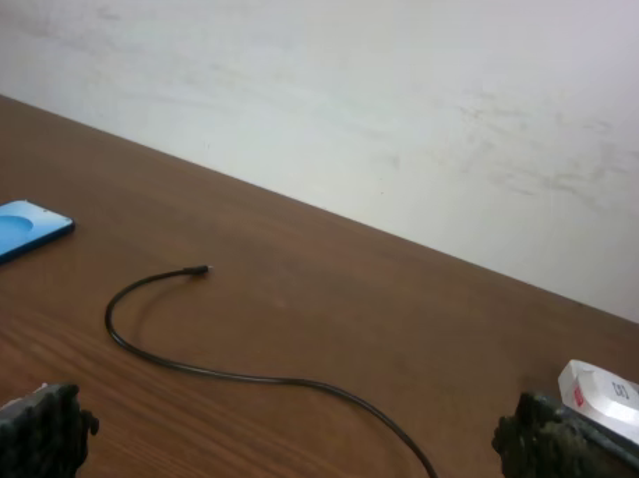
- Would pulling the white adapter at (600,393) to the left bring it closer to the centre of the photo?
1. yes 2. no
- 1
- If a hook dragged the white adapter horizontally until it lined up with the picture's centre, would it move right or left?
1. left 2. right
- 1
